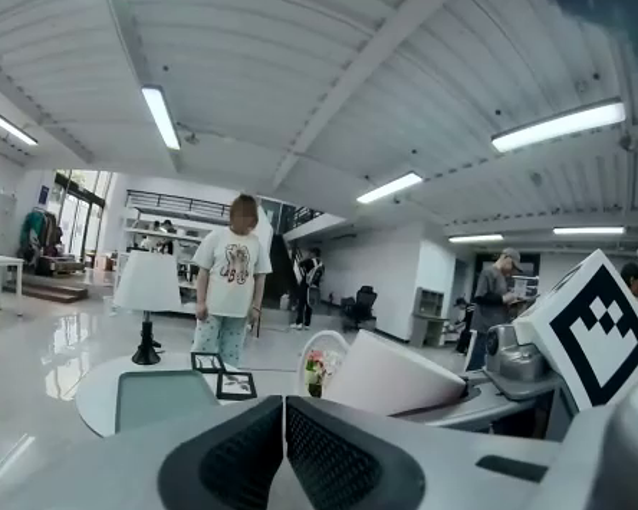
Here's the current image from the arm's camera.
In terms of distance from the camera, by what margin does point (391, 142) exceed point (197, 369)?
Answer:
2.13 meters
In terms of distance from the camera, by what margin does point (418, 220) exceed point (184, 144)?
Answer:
1.94 meters
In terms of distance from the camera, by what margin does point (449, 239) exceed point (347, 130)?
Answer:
2.28 meters
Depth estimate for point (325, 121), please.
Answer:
2.26 meters
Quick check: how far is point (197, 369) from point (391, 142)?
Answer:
3.07 meters
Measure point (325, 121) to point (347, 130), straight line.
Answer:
0.42 meters
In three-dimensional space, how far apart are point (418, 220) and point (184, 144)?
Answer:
4.84 meters
